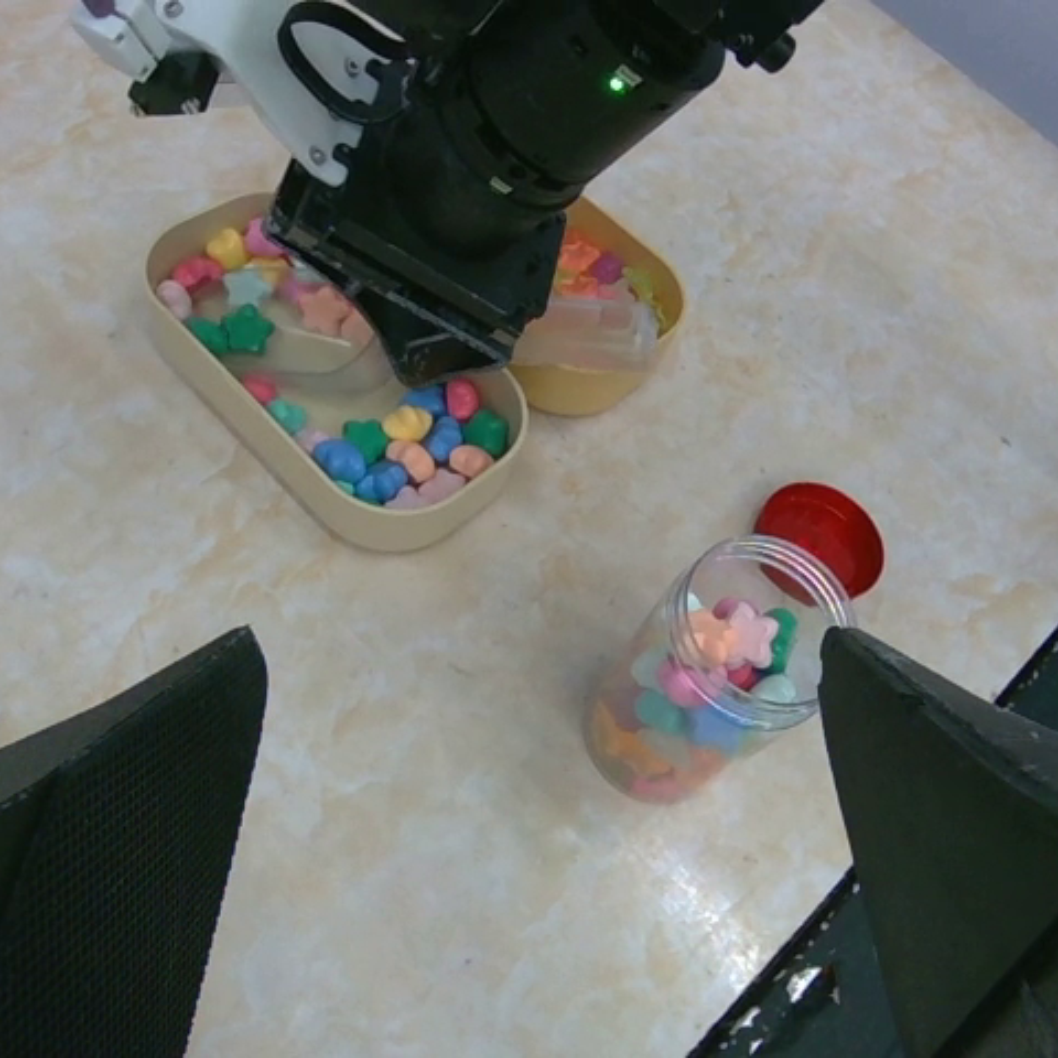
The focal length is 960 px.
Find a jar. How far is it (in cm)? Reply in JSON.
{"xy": [710, 684], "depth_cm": 31.2}
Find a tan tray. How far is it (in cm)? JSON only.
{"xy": [386, 530], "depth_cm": 39.8}
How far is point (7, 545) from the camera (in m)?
0.389
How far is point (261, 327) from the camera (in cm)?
44.0
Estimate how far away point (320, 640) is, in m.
0.398
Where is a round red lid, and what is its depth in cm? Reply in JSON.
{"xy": [816, 516], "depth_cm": 47.7}
